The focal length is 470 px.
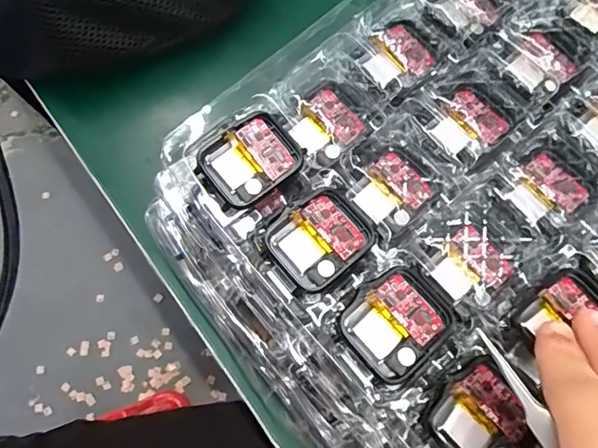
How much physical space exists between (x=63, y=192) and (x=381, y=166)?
0.98 metres

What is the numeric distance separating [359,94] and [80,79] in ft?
0.65

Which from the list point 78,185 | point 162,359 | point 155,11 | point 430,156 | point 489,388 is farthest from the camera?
point 78,185

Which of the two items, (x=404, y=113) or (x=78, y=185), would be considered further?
(x=78, y=185)

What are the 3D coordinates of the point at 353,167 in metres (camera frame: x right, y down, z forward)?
(0.026, -0.028, 0.233)

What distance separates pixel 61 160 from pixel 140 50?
84.1cm

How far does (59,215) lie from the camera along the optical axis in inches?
39.98

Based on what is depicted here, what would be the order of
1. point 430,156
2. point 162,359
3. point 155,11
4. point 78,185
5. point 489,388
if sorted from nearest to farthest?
1. point 489,388
2. point 430,156
3. point 155,11
4. point 162,359
5. point 78,185

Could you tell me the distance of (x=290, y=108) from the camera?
0.787 feet

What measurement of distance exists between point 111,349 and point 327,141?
860 mm

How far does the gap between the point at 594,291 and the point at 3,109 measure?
1242 mm

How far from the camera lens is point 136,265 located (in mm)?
999

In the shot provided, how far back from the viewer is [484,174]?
229 millimetres

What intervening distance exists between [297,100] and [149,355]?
32.90 inches

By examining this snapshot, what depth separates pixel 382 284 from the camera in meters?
0.21

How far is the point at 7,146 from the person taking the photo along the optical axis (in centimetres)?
105.4

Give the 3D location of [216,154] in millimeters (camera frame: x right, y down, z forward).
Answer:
(-40, -33, 226)

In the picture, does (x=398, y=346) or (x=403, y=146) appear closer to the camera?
(x=398, y=346)

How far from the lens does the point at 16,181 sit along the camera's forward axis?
1.03 metres

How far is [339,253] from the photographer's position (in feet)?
0.70

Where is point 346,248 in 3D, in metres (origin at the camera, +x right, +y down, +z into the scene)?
(0.022, 0.011, 0.215)

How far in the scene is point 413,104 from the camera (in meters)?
0.24
